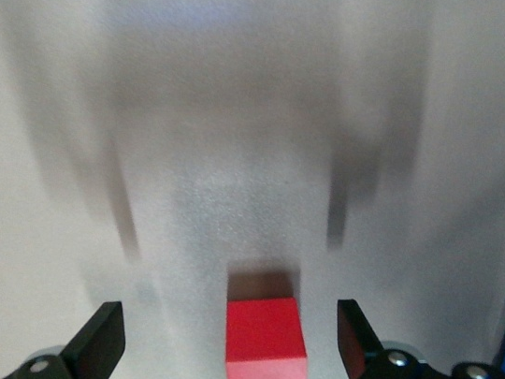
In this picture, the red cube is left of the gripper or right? Right
